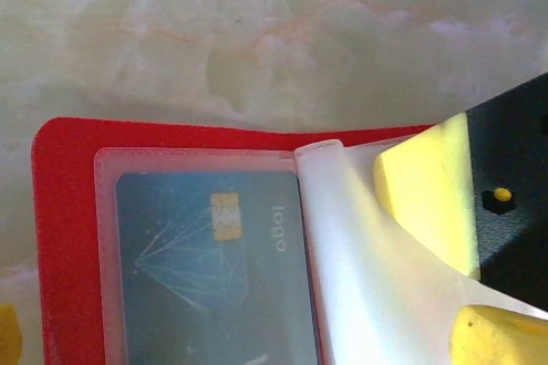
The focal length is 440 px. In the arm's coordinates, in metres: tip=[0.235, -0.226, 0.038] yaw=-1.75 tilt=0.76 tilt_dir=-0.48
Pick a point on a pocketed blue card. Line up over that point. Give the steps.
Pocketed blue card: at (223, 344)
Going straight down, the gripper lands at: (226, 297)
Gap right in the picture ≈ -0.001 m
Gap up in the picture ≈ -0.010 m
Picture right, in the arm's axes = (cos(yaw), sin(yaw)) = (cos(-1.75), sin(-1.75)) = (-0.178, -0.984)
Picture up, in the arm's axes = (-sin(yaw), cos(yaw)) = (0.984, -0.178)
Move = gap right · picture right + gap up · picture up = -0.001 · (-0.178, -0.984) + (-0.010) · (0.984, -0.178) = (-0.010, 0.003) m
Target = tip + move = (0.235, -0.226) + (-0.010, 0.003) = (0.225, -0.223) m
Distance to move = √((-0.010)² + 0.003²) = 0.010 m
Lined up before the move (within 0.02 m)? 0.010 < 0.02, so yes
